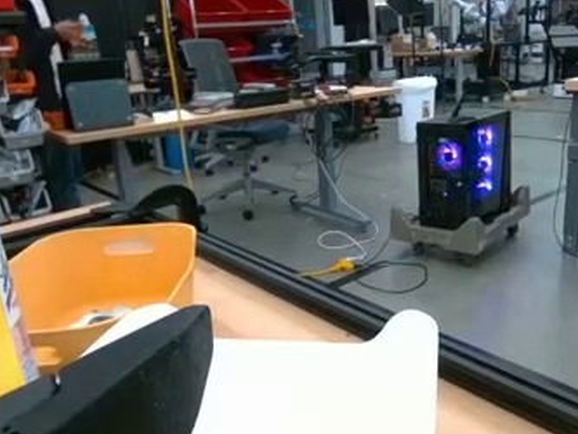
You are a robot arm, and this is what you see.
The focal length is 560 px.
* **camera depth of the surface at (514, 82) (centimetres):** 452.5
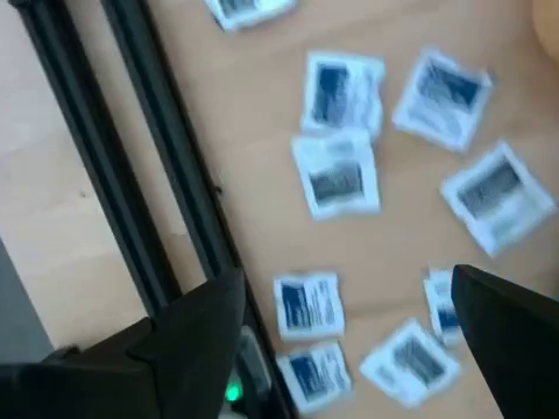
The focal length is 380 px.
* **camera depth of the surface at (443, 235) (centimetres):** 23.3
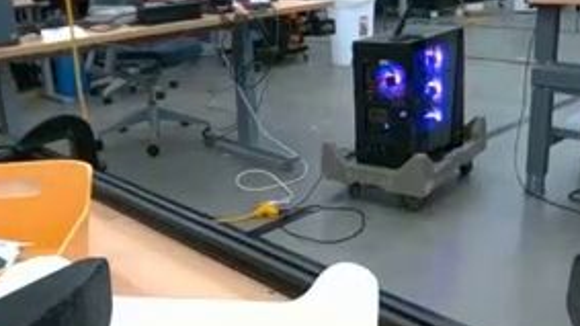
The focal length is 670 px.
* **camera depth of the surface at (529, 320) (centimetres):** 190.6
